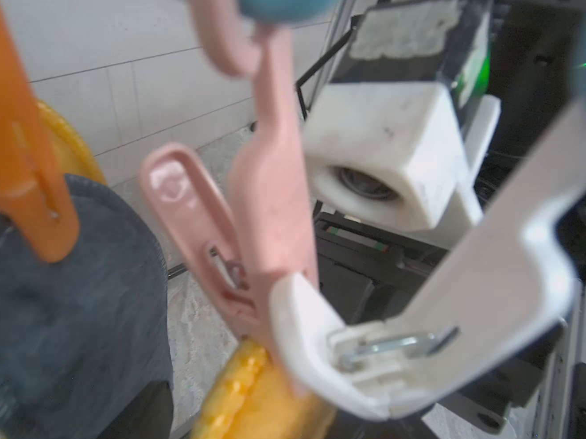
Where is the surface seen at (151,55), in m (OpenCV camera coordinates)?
(-0.209, -0.225, 0.419)

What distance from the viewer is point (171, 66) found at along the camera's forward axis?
457 millimetres

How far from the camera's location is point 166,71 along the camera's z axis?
45.4 cm

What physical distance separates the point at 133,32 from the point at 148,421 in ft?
1.493

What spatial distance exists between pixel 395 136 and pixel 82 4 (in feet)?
1.385

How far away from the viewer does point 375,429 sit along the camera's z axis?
8.4 centimetres

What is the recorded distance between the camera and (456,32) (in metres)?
0.069

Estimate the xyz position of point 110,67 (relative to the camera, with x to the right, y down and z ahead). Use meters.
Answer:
(-0.249, -0.193, 0.384)

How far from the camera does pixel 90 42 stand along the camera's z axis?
349 millimetres

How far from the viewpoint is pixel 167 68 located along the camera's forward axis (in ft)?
1.485

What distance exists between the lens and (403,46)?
73mm

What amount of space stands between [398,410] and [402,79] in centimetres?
6.7

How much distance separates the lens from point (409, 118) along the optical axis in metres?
0.065

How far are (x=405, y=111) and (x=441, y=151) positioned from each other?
1.2 cm

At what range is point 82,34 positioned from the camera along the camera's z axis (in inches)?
13.24

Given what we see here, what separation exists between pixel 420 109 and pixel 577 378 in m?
0.689

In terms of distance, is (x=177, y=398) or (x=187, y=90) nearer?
(x=177, y=398)

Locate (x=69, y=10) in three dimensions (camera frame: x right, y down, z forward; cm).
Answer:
(-25.1, -21.9, 31.3)

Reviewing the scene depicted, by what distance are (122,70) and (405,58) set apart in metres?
0.453
